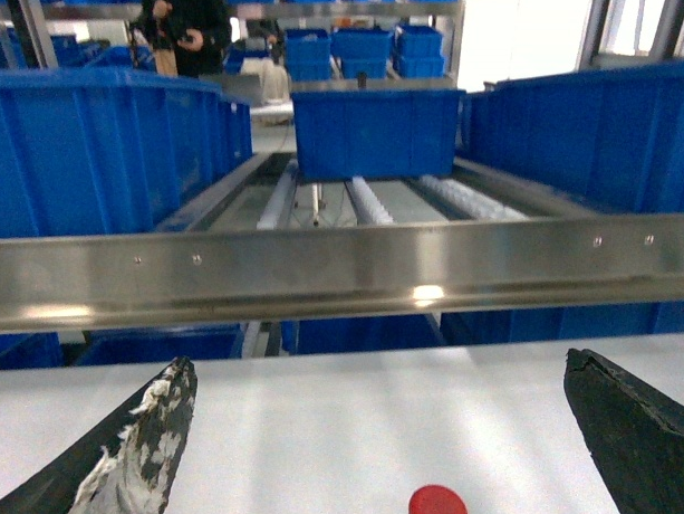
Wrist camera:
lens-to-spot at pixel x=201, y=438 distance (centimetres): 43.3
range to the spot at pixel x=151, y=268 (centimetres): 43.9
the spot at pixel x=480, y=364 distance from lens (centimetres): 52.3
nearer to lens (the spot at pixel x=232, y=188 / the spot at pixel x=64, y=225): spot at pixel x=64, y=225
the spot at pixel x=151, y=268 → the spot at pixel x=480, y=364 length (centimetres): 37.3
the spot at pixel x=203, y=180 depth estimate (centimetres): 71.6
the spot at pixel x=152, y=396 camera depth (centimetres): 8.3
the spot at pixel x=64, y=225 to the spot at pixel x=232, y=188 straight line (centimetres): 30.2
